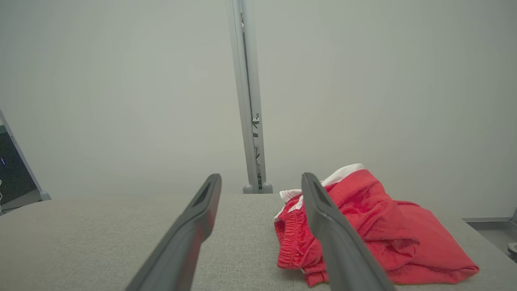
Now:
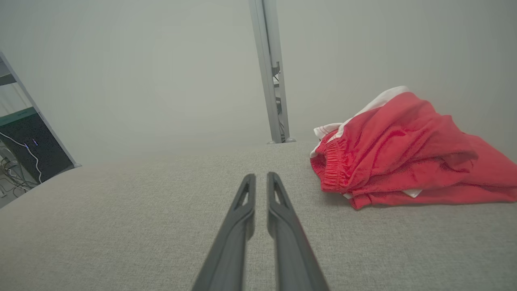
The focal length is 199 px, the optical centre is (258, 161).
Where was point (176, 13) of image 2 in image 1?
[164, 62]
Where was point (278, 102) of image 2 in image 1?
[256, 150]
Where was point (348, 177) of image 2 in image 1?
[301, 255]
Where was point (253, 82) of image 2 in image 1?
[233, 129]
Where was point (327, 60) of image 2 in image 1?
[302, 115]
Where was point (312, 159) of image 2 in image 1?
[275, 223]
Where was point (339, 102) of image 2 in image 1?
[312, 153]
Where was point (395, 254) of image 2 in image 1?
out of view
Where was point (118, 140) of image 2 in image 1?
[91, 171]
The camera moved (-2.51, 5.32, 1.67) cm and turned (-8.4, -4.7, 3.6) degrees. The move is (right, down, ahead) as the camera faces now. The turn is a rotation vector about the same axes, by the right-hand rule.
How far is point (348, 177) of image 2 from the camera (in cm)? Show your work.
Match in image 1: (301, 255)
Lens distortion: small
Corrected for the turn = (301, 255) rotated by (8.4, 4.7, -3.6) degrees = (320, 220)
Disparity in y = 220 - 177 = 43 px
Pixels from centre = 220 - 161 = 59 px
Depth = (focal length * move down - pixels from centre * move ahead) / disparity = (199 * 5.32 - 59 * 1.67) / 43 = (1058.68 - 98.53) / 43 = 960.15 / 43 = 22.3 cm
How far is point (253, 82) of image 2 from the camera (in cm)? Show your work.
Match in image 1: (233, 129)
Lens distortion: small
Corrected for the turn = (233, 129) rotated by (8.4, 4.7, -3.6) degrees = (246, 100)
Disparity in y = 100 - 82 = 18 px
Pixels from centre = 100 - 161 = -61 px
Depth = (focal length * move down - pixels from centre * move ahead) / disparity = (199 * 5.32 - (-61) * 1.67) / 18 = (1058.68 - (-101.87)) / 18 = 1160.55 / 18 = 64.5 cm
